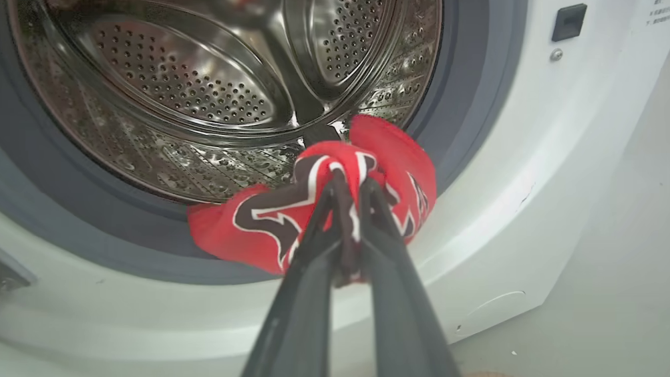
Question: Distance of the point at x=360, y=45 from camera < 400mm?
Answer: nope

Question: What is the distance between the camera and the point at x=554, y=103? (in mm) Just the number.
Answer: 249

Question: What depth does the camera see the point at x=587, y=156 at? (in mm) Just the number.
Answer: 276

Question: How far does the camera sit from the point at x=343, y=2? (in mm) Just the number.
Answer: 530

Question: what depth is the point at x=174, y=92 at
(in mm) Just the number.
Answer: 562

